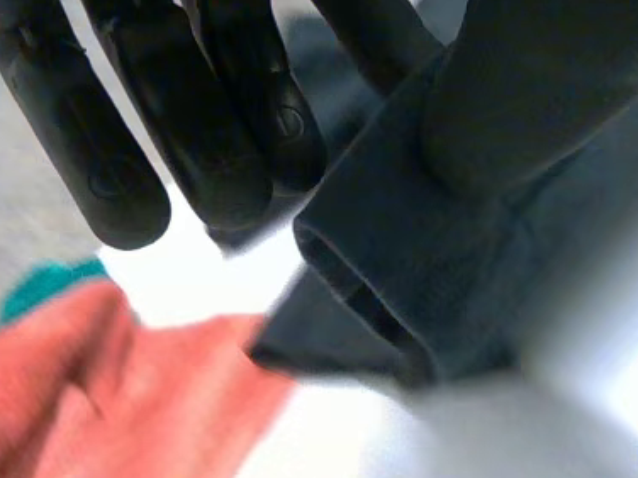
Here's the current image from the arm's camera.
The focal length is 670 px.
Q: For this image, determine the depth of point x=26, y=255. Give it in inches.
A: Roughly 25.8 in from the viewpoint.
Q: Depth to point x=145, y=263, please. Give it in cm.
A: Point x=145, y=263 sits about 55.8 cm away.
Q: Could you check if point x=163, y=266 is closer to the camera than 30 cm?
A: no
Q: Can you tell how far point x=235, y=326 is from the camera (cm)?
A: That's 36.2 cm.
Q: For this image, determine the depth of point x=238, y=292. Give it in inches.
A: Its depth is about 16.0 in.
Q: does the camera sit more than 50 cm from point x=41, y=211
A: yes
